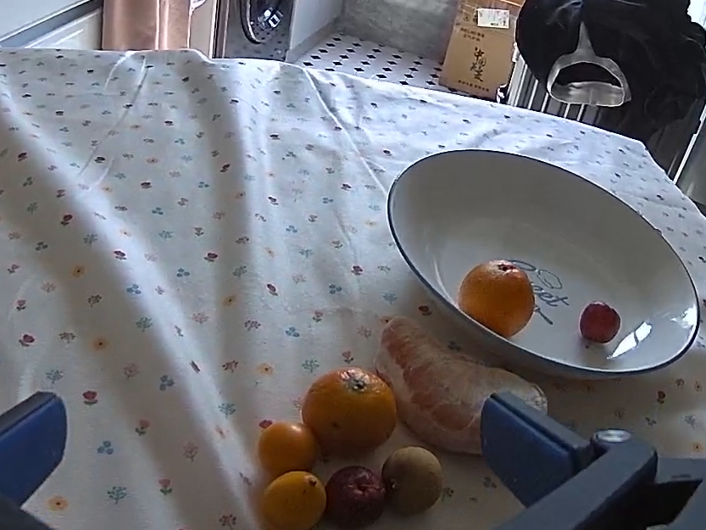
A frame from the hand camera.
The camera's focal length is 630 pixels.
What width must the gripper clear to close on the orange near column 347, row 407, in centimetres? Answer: About 3.7 cm, judging by the image.
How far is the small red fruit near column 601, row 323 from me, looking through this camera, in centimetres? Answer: Around 32.4 cm.
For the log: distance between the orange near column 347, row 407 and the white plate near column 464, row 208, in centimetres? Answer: I'd say 20.3 cm.
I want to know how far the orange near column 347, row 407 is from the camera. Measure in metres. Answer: It's roughly 0.252 m from the lens.
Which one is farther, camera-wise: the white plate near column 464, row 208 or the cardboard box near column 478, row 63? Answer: The farther one is the cardboard box.
